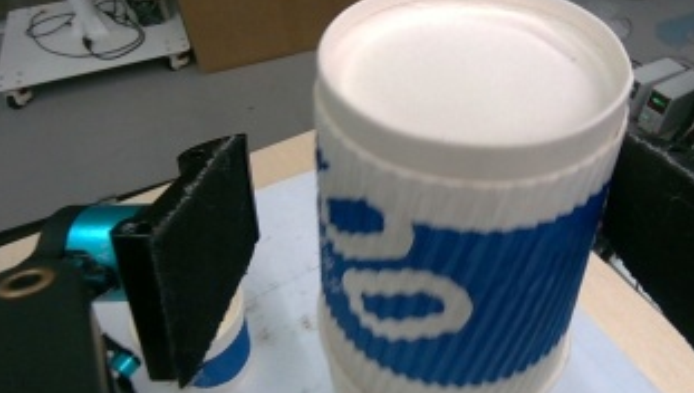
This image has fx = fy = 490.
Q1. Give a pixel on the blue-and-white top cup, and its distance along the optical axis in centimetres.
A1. (467, 257), 8.7 cm

